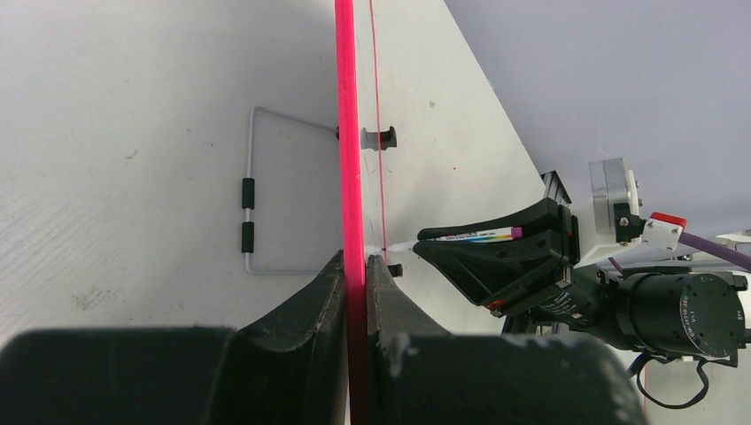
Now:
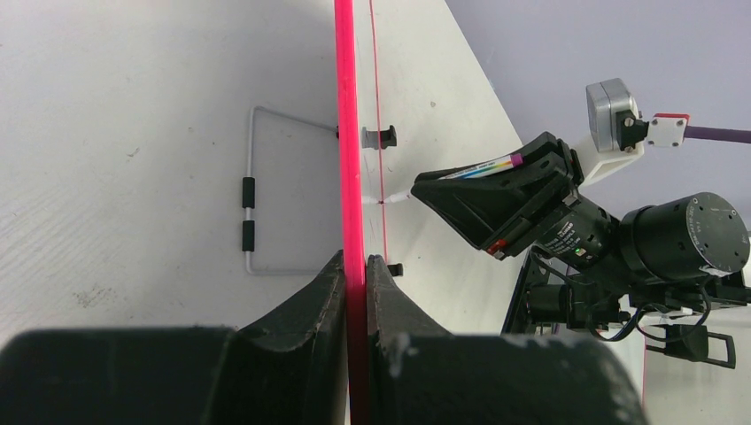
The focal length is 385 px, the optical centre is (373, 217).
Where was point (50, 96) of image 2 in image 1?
[48, 98]
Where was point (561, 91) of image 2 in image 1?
[560, 91]
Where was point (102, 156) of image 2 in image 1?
[100, 158]
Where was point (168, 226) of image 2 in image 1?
[167, 227]
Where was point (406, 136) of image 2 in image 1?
[406, 137]
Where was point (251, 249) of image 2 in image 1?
[251, 250]
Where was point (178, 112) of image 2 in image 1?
[177, 114]
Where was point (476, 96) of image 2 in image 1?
[476, 96]
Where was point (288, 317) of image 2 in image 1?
on the gripper
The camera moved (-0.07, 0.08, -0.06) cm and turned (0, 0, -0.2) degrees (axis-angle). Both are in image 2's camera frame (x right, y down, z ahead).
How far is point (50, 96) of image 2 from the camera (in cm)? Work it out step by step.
Match in image 1: (48, 98)
Lens distortion: small
With the camera's turn undone = (48, 98) rotated by (0, 0, 0.2) degrees = (48, 97)
Disparity in x = 48 - 50 = -2 px, too small to triangulate
Depth by eye: about 24.4 cm
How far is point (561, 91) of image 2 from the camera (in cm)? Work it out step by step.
Match in image 1: (560, 91)
Lens distortion: small
With the camera's turn undone = (560, 91) rotated by (0, 0, 0.2) degrees = (560, 92)
Disparity in x = 560 - 561 = -1 px, too small to triangulate
Depth by eye: about 66.8 cm
